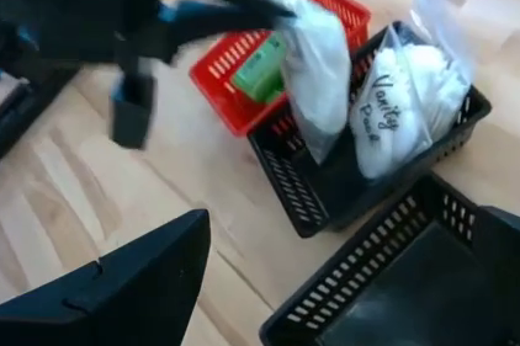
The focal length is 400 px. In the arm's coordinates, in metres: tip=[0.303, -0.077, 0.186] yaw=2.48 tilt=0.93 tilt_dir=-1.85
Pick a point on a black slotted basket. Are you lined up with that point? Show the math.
Black slotted basket: pixel (328, 195)
Spot straight below the gripper: (459, 312)
Offset right in the picture ≈ -0.091 m
Offset up in the picture ≈ 0.098 m
Picture right, in the arm's axes = (cos(yaw), sin(yaw)) = (cos(2.48), sin(2.48)) = (-0.789, 0.614)
Picture up, in the arm's axes = (-sin(yaw), cos(yaw)) = (-0.614, -0.789)
Move = offset right × picture right + offset up × picture up = -0.091 × (-0.789, 0.614) + 0.098 × (-0.614, -0.789) = (0.012, -0.133) m
New position = tip + move = (0.303, -0.077) + (0.012, -0.133) = (0.315, -0.210) m
Length of the move = √(0.012² + (-0.133)²) = 0.134 m
Lined up (within 0.02 m)? 0.134 ≥ 0.02, so no
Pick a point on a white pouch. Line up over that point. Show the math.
White pouch: pixel (317, 63)
Spot straight below the gripper: (459, 312)
Offset right in the picture ≈ -0.044 m
Offset up in the picture ≈ 0.128 m
Picture right, in the arm's axes = (cos(yaw), sin(yaw)) = (cos(2.48), sin(2.48)) = (-0.789, 0.614)
Picture up, in the arm's axes = (-sin(yaw), cos(yaw)) = (-0.614, -0.789)
Move = offset right × picture right + offset up × picture up = -0.044 × (-0.789, 0.614) + 0.128 × (-0.614, -0.789) = (-0.044, -0.128) m
New position = tip + move = (0.303, -0.077) + (-0.044, -0.128) = (0.259, -0.205) m
Length of the move = √((-0.044)² + (-0.128)²) = 0.135 m
Lined up before moving (within 0.02 m)? 0.135 ≥ 0.02, so no
